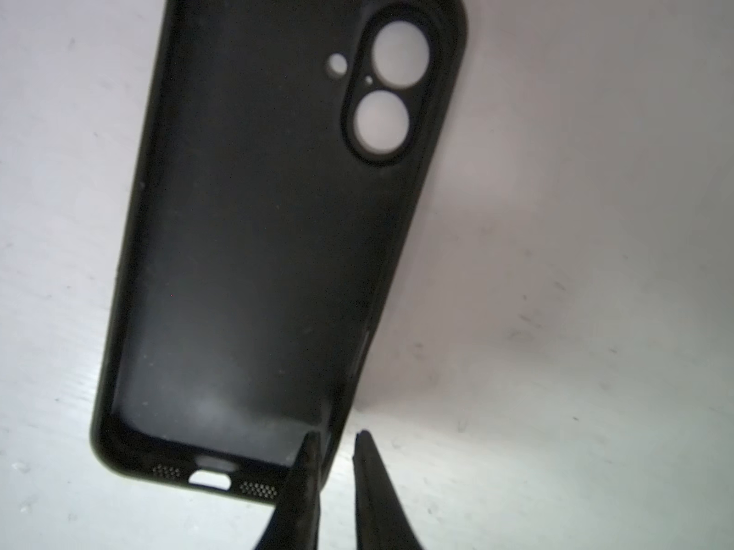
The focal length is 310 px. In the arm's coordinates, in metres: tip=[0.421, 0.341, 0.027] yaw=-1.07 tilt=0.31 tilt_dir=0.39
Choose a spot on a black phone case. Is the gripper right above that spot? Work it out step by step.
Black phone case: at (262, 239)
Going straight down, the gripper lands at: (333, 421)
Offset right in the image ≈ -0.022 m
Offset up in the image ≈ 0.059 m
Image right, in the arm's axes = (cos(yaw), sin(yaw)) = (cos(-1.07), sin(-1.07)) = (0.480, -0.877)
Image up, in the arm's axes = (-sin(yaw), cos(yaw)) = (0.877, 0.480)
Move = offset right · image right + offset up · image up = -0.022 · (0.480, -0.877) + 0.059 · (0.877, 0.480) = (0.041, 0.048) m
New position = tip + move = (0.421, 0.341) + (0.041, 0.048) = (0.462, 0.389) m
Distance to move = √(0.041² + 0.048²) = 0.063 m
Lined up (within 0.02 m)? 0.063 ≥ 0.02, so no
